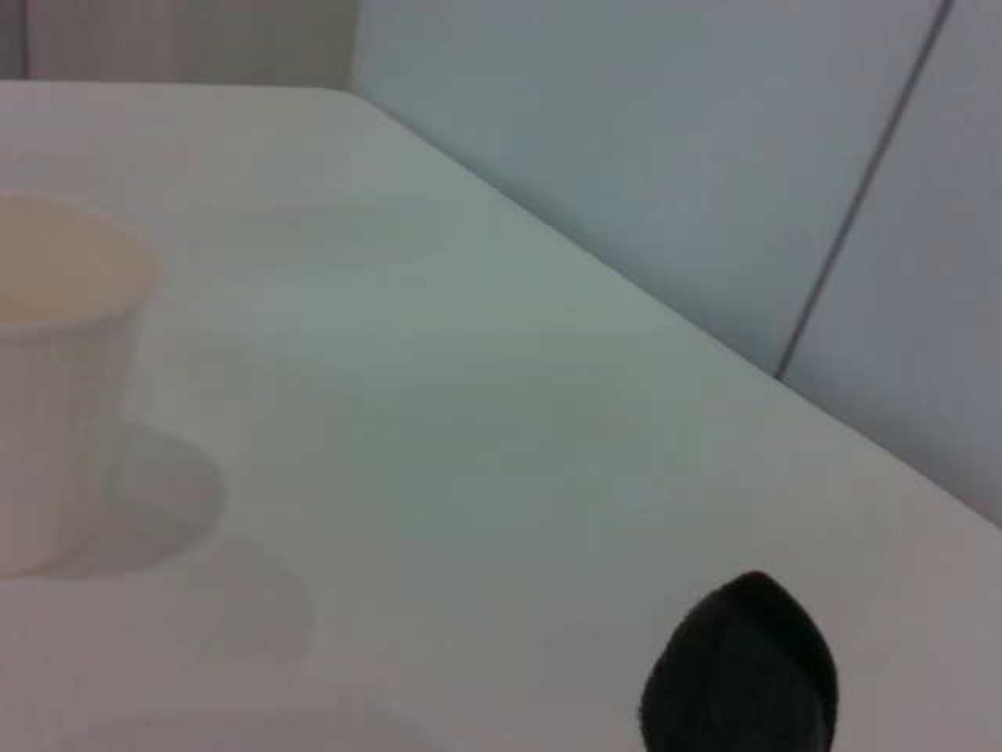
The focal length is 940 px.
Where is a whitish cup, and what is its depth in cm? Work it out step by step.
Position in the image: (79, 274)
Endpoints: (77, 207), (77, 545)
Apparent span = 545 - 207 = 338 px
Real span ≈ 9.3 cm
Distance from the camera = focal length · real span / apparent span = 940 · 9.3 / 338 = 25.9 cm
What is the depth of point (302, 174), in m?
0.546
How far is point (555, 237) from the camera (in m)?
0.548
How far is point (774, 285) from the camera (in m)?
0.455
